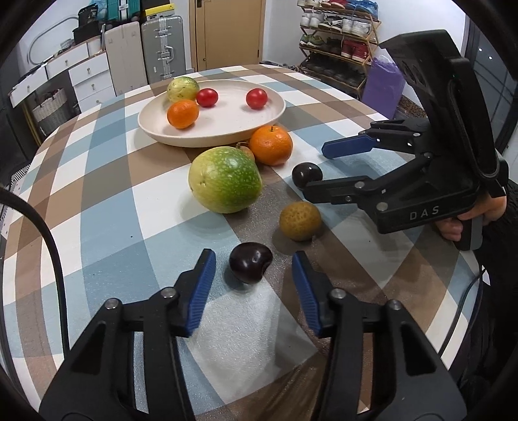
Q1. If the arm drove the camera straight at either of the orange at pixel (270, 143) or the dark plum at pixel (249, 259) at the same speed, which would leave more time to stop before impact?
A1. The orange

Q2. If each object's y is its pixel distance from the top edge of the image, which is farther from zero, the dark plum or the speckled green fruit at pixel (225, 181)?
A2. The dark plum

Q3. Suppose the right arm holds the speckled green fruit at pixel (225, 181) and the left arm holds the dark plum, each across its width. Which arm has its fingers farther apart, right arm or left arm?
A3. Right arm

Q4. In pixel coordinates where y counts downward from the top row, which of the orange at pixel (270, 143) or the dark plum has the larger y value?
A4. The dark plum

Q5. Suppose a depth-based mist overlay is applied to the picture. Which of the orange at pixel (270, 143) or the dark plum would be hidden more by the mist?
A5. The orange

